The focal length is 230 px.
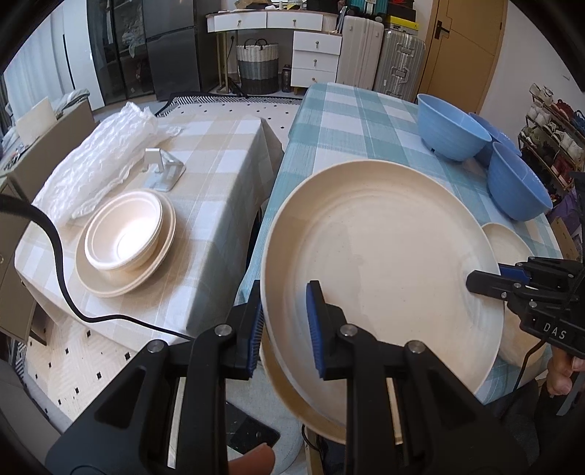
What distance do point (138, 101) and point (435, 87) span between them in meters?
3.756

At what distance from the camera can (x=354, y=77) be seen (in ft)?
5.481

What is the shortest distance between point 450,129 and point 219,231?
49.3 centimetres

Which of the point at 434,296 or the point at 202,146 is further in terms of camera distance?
the point at 202,146

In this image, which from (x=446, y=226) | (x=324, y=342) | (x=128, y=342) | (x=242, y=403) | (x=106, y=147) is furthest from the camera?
(x=106, y=147)

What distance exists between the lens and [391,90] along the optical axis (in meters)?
1.673

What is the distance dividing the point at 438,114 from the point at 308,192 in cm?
37.3

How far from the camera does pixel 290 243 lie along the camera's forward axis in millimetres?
158

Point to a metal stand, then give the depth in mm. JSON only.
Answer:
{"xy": [161, 172], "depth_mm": 422}

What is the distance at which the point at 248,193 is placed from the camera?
0.569 meters

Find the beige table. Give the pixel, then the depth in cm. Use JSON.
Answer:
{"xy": [219, 164], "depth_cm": 50.1}

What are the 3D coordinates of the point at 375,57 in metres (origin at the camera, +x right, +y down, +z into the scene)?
(0.792, -1.542, 1.449)

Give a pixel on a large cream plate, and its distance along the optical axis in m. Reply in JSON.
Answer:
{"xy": [380, 256], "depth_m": 0.175}

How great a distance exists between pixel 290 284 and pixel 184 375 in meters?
0.094

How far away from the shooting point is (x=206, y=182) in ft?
1.521

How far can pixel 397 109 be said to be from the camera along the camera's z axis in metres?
0.569

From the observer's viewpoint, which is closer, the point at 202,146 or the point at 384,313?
the point at 384,313

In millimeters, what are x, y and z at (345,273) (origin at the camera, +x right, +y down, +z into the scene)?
(45, 33, 165)

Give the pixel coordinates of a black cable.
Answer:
[58, 255]

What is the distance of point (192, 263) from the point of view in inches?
13.61

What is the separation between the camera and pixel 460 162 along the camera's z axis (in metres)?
0.418
